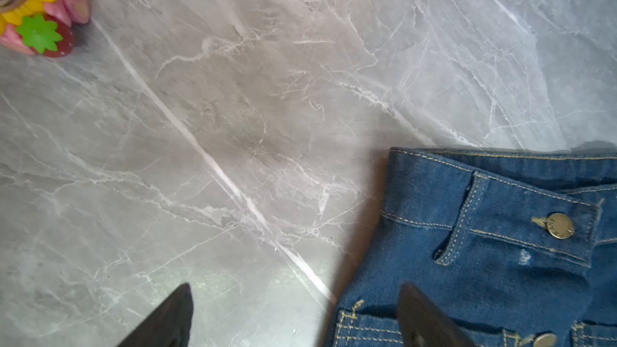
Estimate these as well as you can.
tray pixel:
No tray visible.
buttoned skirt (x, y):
506,265
